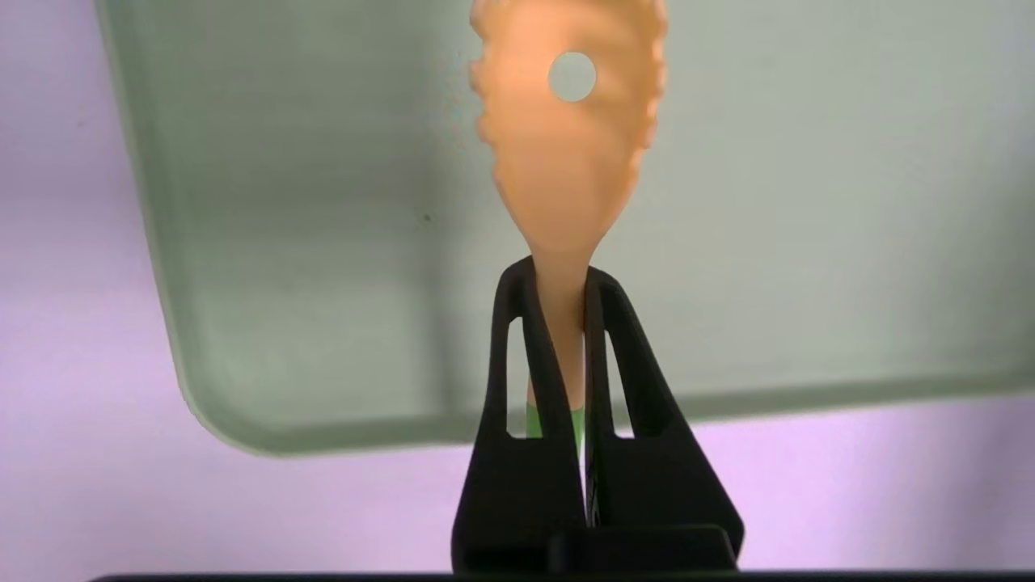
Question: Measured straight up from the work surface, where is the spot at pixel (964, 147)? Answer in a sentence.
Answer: Its height is 0.0 cm.

